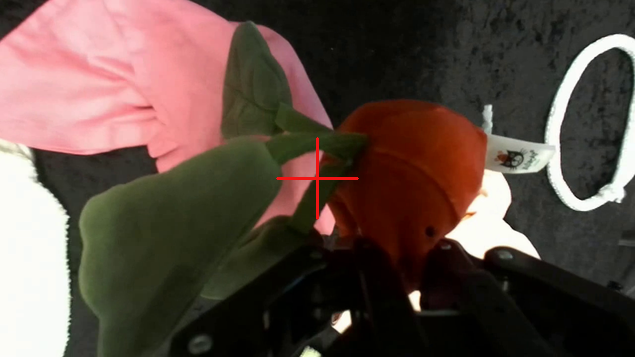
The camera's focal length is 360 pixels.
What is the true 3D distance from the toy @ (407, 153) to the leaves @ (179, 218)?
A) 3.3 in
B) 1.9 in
A) 3.3 in
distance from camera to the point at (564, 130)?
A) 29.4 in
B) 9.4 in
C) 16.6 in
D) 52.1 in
C) 16.6 in
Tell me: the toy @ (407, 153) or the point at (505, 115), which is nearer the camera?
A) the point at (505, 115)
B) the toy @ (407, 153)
B) the toy @ (407, 153)
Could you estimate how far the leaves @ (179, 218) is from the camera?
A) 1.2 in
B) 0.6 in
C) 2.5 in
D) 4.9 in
D) 4.9 in
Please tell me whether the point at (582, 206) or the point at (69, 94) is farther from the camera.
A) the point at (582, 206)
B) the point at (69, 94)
A) the point at (582, 206)
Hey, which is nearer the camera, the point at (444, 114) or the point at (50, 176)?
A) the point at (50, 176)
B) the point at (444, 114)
B) the point at (444, 114)
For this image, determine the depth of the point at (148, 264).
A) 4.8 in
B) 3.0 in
A) 4.8 in
